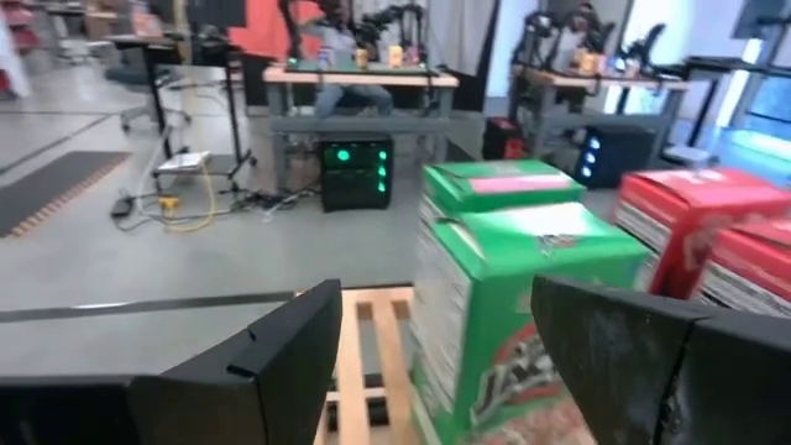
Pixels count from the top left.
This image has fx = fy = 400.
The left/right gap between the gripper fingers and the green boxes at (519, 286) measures 33mm right.
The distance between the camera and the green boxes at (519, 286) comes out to 144mm.
